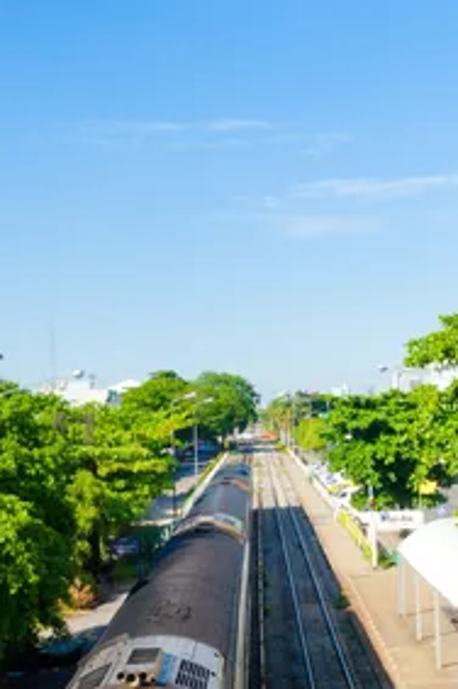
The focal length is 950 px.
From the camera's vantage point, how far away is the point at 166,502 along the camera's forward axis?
7008cm

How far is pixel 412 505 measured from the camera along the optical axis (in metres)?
49.1

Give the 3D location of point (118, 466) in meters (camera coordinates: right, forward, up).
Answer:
(-4.45, 38.19, -4.96)

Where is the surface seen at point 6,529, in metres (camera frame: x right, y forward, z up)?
(-4.69, 20.00, -3.93)

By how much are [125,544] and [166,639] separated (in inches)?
1313

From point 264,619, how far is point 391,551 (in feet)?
36.9

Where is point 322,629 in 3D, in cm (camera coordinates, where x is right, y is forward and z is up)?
(301, 2970, -915)

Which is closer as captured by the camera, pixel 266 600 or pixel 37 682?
pixel 37 682

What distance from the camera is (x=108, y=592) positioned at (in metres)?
37.1

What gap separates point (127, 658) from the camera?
12.3 metres

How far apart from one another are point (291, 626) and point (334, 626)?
148 centimetres

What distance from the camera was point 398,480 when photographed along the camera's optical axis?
46.6 m

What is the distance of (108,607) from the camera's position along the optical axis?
34065 mm

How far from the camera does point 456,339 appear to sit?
21.4 meters

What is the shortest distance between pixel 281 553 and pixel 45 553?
82.0ft

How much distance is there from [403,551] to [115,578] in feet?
53.7

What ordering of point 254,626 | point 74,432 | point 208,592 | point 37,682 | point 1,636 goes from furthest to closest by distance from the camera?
point 74,432, point 254,626, point 37,682, point 1,636, point 208,592

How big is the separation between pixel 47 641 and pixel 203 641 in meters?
14.8

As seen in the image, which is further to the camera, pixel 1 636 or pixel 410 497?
pixel 410 497

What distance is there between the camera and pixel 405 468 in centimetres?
4638

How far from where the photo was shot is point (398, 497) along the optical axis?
47685 millimetres

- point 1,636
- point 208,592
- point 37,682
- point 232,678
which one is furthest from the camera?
point 37,682

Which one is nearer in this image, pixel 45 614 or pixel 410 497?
pixel 45 614
